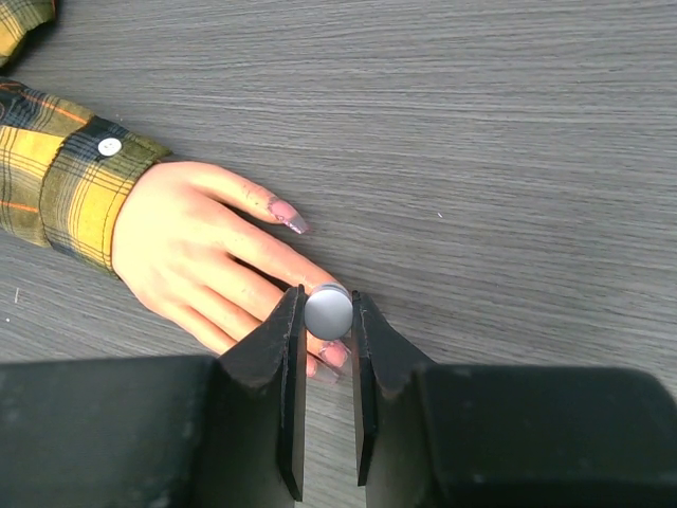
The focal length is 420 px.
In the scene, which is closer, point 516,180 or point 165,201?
point 516,180

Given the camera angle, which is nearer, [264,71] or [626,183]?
[626,183]

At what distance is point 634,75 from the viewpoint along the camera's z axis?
7.34 inches

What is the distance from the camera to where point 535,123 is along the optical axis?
0.642 ft

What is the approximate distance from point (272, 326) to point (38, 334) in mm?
246

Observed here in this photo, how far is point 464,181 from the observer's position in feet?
0.656

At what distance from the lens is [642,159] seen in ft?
0.579

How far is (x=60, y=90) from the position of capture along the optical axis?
1.069 ft

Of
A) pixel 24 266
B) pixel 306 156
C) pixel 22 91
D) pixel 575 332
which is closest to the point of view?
pixel 575 332

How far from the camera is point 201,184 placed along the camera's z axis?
8.62 inches

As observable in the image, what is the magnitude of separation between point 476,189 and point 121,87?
266 millimetres

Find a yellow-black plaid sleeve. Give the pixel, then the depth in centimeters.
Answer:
(58, 175), 23.1 centimeters

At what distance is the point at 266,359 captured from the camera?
0.272ft

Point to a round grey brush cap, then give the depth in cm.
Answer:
(329, 311), 12.9 cm

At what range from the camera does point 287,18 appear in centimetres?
26.5

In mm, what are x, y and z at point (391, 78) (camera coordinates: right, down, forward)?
(29, -96, 228)

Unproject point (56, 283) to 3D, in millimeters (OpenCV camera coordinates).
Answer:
(-190, 20, 275)

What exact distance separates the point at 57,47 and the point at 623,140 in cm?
41.3

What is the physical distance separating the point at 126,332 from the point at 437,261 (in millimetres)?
186
